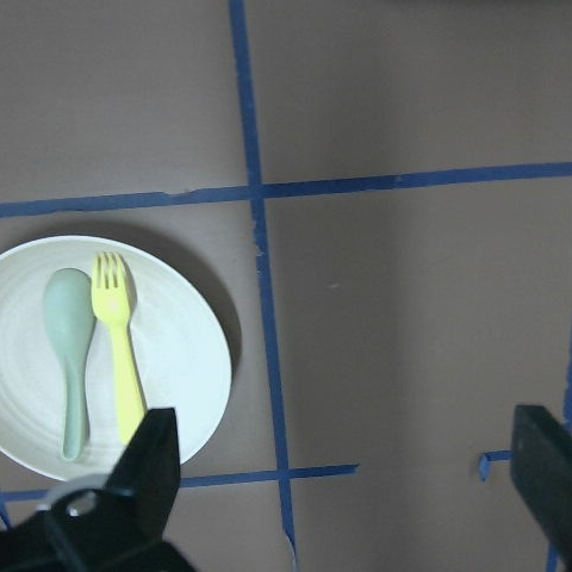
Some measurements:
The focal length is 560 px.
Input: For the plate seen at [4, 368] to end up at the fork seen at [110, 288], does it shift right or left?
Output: right
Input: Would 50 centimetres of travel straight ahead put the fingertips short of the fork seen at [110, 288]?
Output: no
